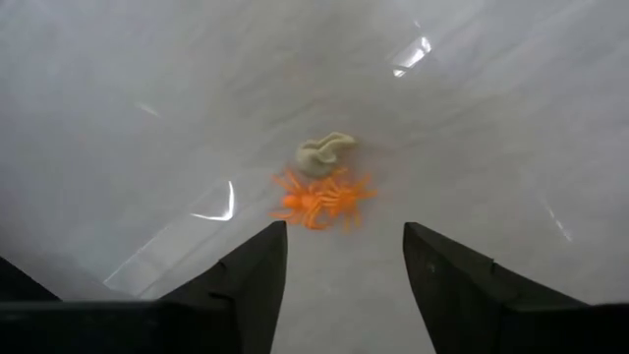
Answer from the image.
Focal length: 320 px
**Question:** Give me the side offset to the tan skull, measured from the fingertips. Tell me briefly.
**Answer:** I'd say 0.8 centimeters to the left.

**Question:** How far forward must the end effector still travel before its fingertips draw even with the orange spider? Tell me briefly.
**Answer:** About 3.8 centimeters.

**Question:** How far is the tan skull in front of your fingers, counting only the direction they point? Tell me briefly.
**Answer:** 3.8 centimeters or so.

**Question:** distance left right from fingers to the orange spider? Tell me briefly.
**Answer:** 0.9 centimeters to the left, approximately.

